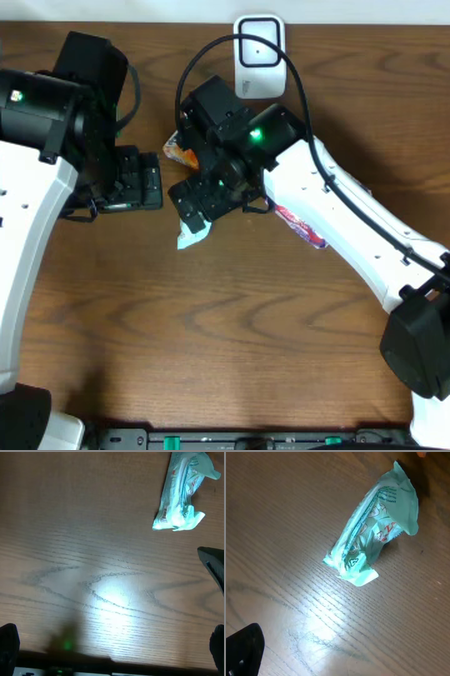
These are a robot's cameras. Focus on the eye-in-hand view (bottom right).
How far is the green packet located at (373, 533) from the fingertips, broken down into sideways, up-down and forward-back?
0.5 inches to the right; 0.7 inches up; 4.4 inches forward
